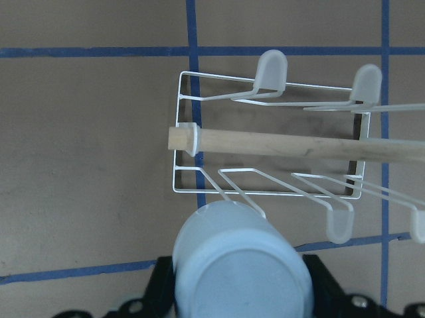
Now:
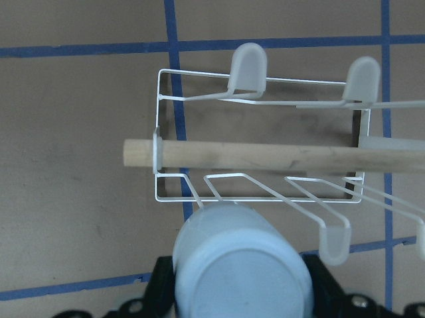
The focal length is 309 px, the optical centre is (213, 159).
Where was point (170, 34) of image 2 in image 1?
[191, 40]
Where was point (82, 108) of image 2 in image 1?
[109, 104]
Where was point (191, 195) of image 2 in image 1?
[205, 188]
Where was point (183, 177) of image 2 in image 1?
[199, 171]
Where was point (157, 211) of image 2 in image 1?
[173, 201]
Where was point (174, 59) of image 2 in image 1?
[193, 62]
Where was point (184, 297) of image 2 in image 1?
moved
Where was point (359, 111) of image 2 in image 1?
[360, 115]
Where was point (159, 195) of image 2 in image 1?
[176, 187]
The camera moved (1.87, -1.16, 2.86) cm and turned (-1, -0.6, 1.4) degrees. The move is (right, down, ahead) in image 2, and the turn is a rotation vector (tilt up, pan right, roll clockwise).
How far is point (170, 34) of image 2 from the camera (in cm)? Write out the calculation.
Same point in image 1: (191, 40)
Lens distortion: small
Corrected for the turn = (191, 40) rotated by (1, 0.6, -1.4) degrees = (191, 34)
Disparity in x = 191 - 170 = 21 px
Pixels from centre = 191 - 213 = -22 px
Depth = (focal length * move right - pixels from centre * move ahead) / disparity = (309 * 1.87 - (-22) * 2.86) / 21 = (577.83 - (-62.92)) / 21 = 640.75 / 21 = 30.5 cm
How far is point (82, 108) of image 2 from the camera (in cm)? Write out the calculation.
Same point in image 1: (109, 104)
Lens distortion: small
Corrected for the turn = (109, 104) rotated by (1, 0.6, -1.4) degrees = (111, 101)
Disparity in x = 111 - 82 = 29 px
Pixels from centre = 111 - 213 = -102 px
Depth = (focal length * move right - pixels from centre * move ahead) / disparity = (309 * 1.87 - (-102) * 2.86) / 29 = (577.83 - (-291.72)) / 29 = 869.55 / 29 = 30.0 cm
